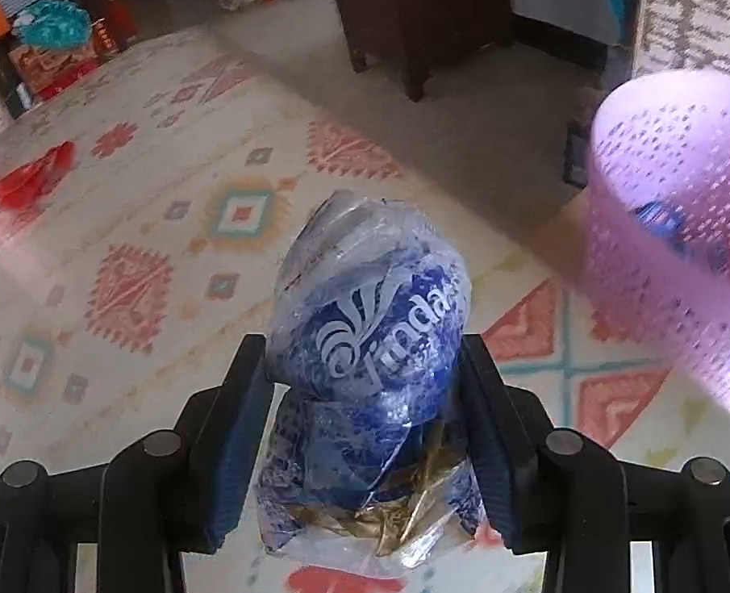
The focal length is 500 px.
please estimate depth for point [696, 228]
It's 36.1 centimetres away.
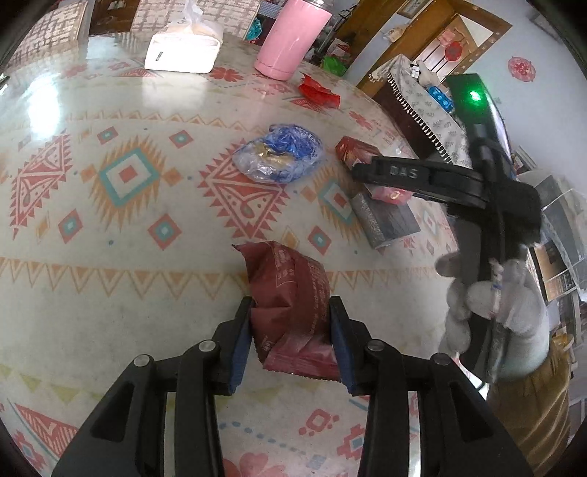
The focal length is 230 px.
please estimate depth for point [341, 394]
It's 12.7 centimetres away.
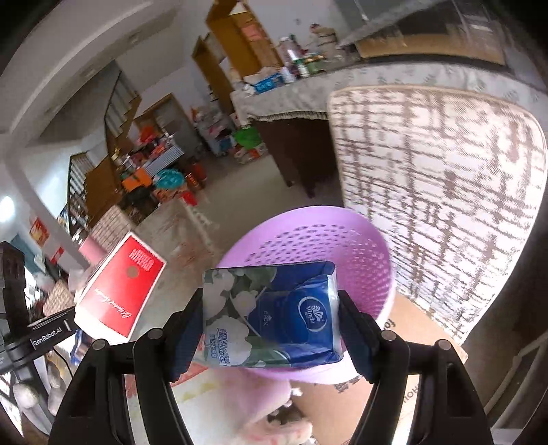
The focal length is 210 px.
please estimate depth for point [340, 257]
It's 30.9 centimetres away.
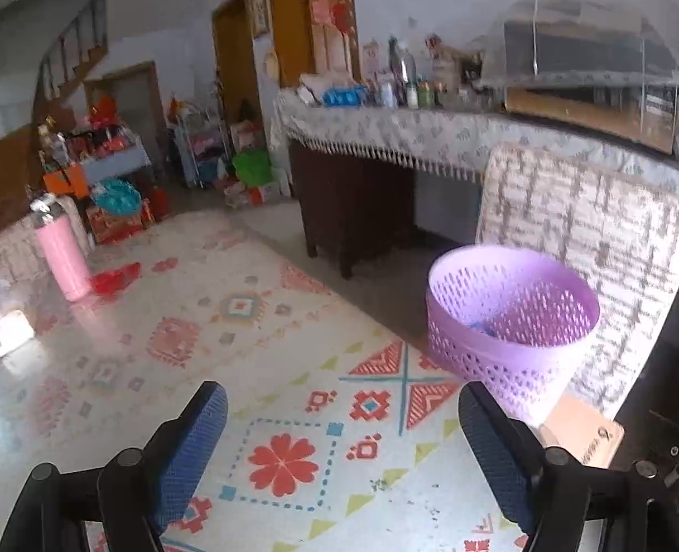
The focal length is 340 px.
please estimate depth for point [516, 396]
It's 29.9 centimetres away.
